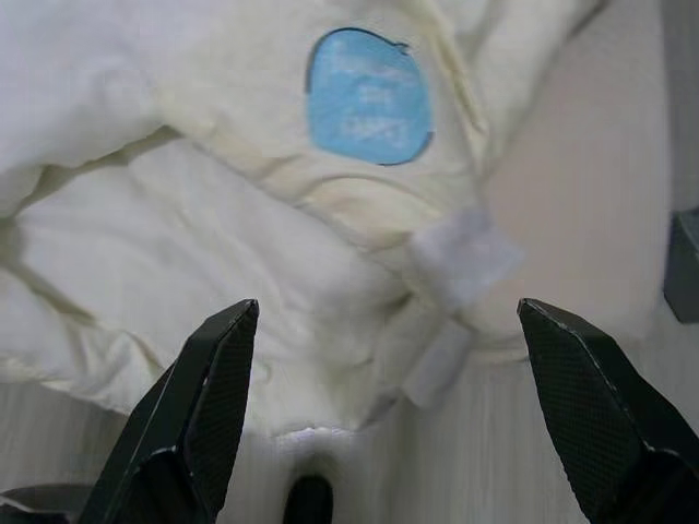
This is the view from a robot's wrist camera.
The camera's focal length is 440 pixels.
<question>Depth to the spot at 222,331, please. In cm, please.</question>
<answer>9.3 centimeters</answer>
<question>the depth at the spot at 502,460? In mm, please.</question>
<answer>726 millimeters</answer>
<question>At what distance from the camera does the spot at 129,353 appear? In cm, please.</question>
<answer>28.5 centimeters</answer>
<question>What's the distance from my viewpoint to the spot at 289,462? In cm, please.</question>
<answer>68.6 centimeters</answer>
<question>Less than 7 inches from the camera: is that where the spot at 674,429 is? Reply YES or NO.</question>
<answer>YES</answer>
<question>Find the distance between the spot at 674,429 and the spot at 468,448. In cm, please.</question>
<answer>73.4 centimeters</answer>
